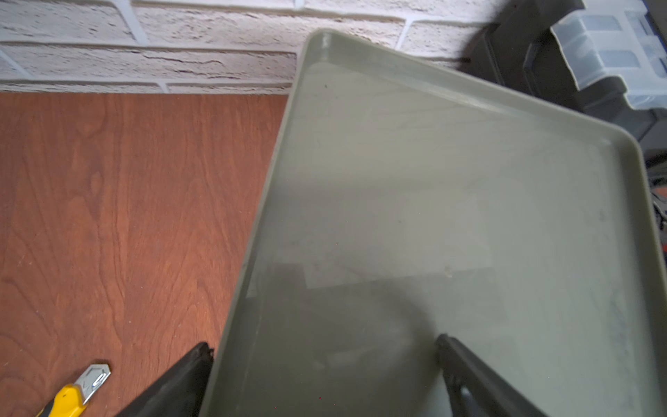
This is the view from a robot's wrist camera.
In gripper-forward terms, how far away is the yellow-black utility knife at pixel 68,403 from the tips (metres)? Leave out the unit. 0.06
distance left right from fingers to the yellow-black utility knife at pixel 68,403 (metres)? left 0.25
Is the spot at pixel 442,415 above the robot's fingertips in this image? no
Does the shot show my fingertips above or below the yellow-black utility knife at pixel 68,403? above
